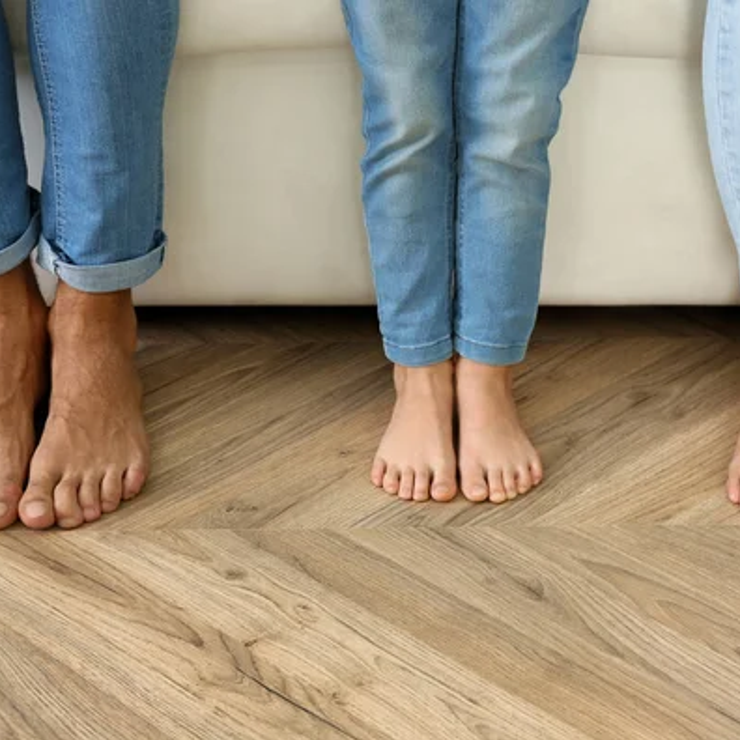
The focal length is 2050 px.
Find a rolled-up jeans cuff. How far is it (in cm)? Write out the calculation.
Location: (101, 273)
Endpoints: (38, 264), (159, 268)
Size in the image = √((159 − 38)² + (268 − 264)²) = 121 px
True size ≈ 11.5 cm
Distance from the camera = focal length × true size / size in the image = 2050 × 11.5 / 121 = 194.8 cm
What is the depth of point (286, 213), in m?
2.11
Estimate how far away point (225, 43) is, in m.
1.99
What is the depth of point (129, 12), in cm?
183.3
